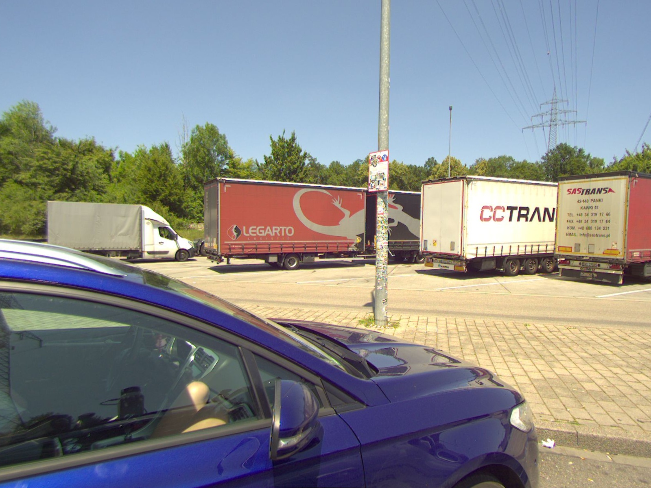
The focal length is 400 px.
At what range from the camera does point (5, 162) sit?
4281 centimetres

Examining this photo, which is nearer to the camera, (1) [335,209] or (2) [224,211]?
(2) [224,211]

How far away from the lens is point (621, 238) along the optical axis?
14.1 m

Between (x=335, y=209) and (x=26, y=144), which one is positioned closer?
(x=335, y=209)

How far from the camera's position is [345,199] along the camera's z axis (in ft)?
67.4

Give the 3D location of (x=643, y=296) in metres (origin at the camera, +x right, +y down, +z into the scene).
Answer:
(9.56, 1.51, 11.94)

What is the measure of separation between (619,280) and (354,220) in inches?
455

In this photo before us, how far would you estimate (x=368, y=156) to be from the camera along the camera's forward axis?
664 cm

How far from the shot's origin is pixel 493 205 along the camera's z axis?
16.7 m

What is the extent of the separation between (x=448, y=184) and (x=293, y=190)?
7070 millimetres

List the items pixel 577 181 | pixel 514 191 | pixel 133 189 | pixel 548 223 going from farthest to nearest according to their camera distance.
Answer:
pixel 133 189 > pixel 548 223 > pixel 514 191 > pixel 577 181

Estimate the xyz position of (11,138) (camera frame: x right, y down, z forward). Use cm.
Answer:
(-3136, -1008, 4032)

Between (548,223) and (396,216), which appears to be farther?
(396,216)

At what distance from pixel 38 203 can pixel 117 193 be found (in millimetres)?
8240

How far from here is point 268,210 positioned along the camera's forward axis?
18484 mm

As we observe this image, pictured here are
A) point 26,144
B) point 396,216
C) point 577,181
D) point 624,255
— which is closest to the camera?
point 624,255

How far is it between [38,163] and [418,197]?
36.1 metres

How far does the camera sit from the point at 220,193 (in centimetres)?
1733

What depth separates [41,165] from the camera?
1456 inches

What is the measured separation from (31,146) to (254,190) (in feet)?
99.7

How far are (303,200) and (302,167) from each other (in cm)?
2576

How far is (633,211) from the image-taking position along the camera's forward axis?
14512 millimetres

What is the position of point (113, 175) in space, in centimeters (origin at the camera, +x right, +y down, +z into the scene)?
(-2280, -714, 4342)
